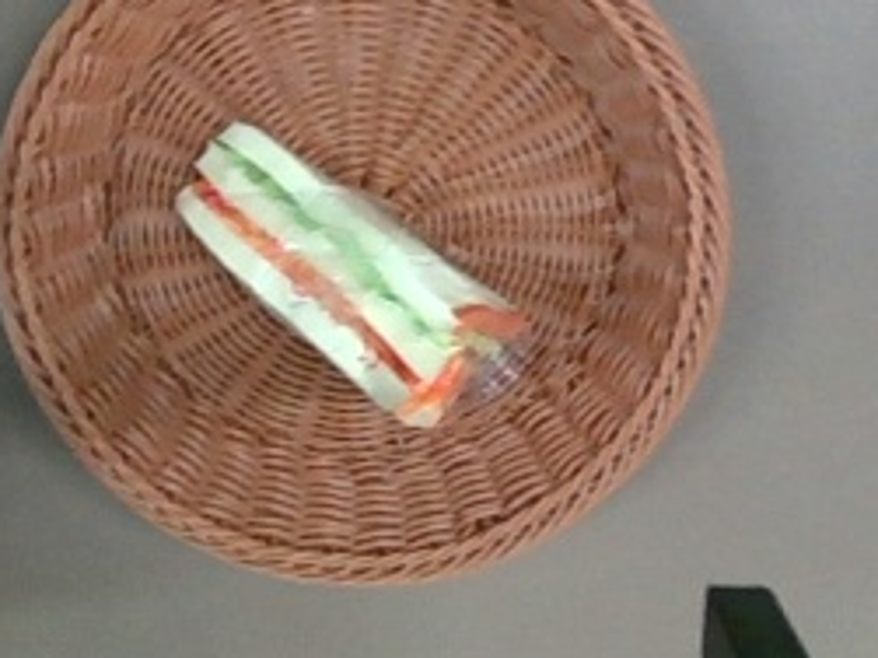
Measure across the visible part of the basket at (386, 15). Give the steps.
Real size ~ 29.1 cm
Opposite edges: (37, 390), (684, 66)
Size in pixels = sqrt((684 - 37)**2 + (390 - 66)**2) = 724 px
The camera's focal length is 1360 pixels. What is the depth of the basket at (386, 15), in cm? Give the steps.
Depth = focal length * real size / size in pixels = 1360 * 29.1 / 724 = 54.7 cm
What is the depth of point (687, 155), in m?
0.53
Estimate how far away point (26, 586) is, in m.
0.63
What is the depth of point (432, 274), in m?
0.50
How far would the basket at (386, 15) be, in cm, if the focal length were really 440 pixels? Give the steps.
Depth = focal length * real size / size in pixels = 440 * 29.1 / 724 = 17.7 cm
